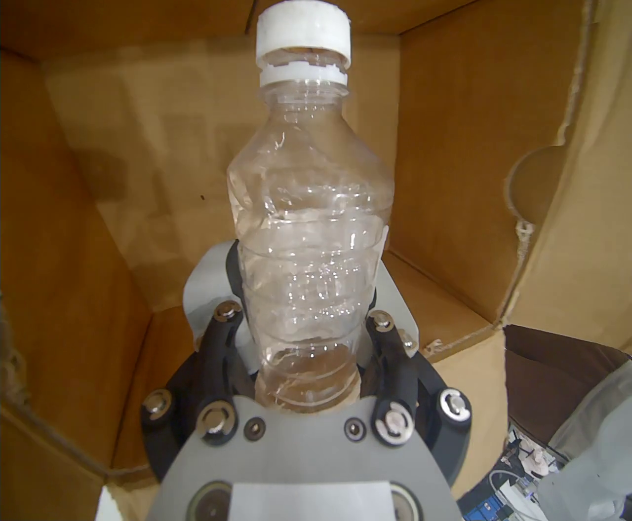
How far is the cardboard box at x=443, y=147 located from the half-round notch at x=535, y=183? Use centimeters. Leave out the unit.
8.1
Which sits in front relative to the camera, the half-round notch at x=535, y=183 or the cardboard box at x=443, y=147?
half-round notch
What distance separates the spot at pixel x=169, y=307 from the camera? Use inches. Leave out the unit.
9.8
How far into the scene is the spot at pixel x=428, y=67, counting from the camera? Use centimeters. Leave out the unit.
18.8
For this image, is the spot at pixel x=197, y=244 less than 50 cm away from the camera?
yep
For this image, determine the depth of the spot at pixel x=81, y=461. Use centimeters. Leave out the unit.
10.5
